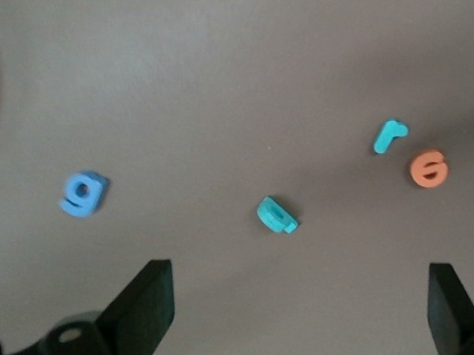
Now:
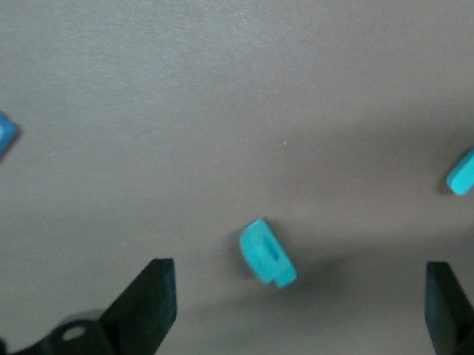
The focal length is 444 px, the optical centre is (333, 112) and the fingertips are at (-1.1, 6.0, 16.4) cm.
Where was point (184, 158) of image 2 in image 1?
[211, 172]
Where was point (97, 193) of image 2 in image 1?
[165, 205]
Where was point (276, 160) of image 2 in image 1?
[267, 159]
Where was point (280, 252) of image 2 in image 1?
[283, 213]
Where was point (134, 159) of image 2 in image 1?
[181, 180]
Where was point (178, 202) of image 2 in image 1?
[215, 199]
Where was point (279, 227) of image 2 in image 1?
[279, 198]
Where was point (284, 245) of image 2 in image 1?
[285, 208]
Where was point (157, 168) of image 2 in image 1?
[196, 182]
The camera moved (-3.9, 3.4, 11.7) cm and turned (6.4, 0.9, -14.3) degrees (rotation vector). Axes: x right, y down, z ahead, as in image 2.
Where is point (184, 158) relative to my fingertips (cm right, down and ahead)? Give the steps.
Match in image 1: (211, 172)
Lens distortion: small
With the camera's turn undone = (211, 172) rotated by (-6.4, -0.9, 14.3) degrees = (184, 189)
Shift in y = 189 - 158 = 31 px
Pixels from centre = 189 - 112 = 77 px
Depth = (focal length * move down - pixels from centre * move ahead) / shift = (444 * 3.4 - 77 * 11.7) / 31 = (1509.6 - 900.9) / 31 = 608.7 / 31 = 19.6 cm
Right of the camera = (x - centre x) * depth / focal length = (184 - 333) * 19.6 / 444 = -6.6 cm
Down from the camera = (y - centre y) * depth / focal length = (158 - 112) * 19.6 / 444 = 2.0 cm
Offset = (right, down, depth) - fingertips = (-6.6, 2.0, 19.6) - (-1.1, 6.0, 16.4) = (-5.5, -4.0, 3.2) cm
Is that point where the fingertips would close? no
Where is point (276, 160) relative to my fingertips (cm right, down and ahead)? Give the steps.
Match in image 1: (267, 159)
Lens distortion: small
With the camera's turn undone = (267, 159) rotated by (-6.4, -0.9, 14.3) degrees = (243, 190)
Shift in x = 243 - 276 = -33 px
Pixels from centre = 243 - 333 = -90 px
Depth = (focal length * move right - pixels from centre * move ahead) / shift = (444 * (-3.9) - (-90) * 11.7) / (-33) = (-1731.6 - (-1053)) / (-33) = -678.6 / (-33) = 20.6 cm
Right of the camera = (x - centre x) * depth / focal length = (276 - 333) * 20.6 / 444 = -2.6 cm
Down from the camera = (y - centre y) * depth / focal length = (160 - 112) * 20.6 / 444 = 2.2 cm
Offset = (right, down, depth) - fingertips = (-2.6, 2.2, 20.6) - (-1.1, 6.0, 16.4) = (-1.5, -3.8, 4.2) cm
Is that point where the fingertips would close? no
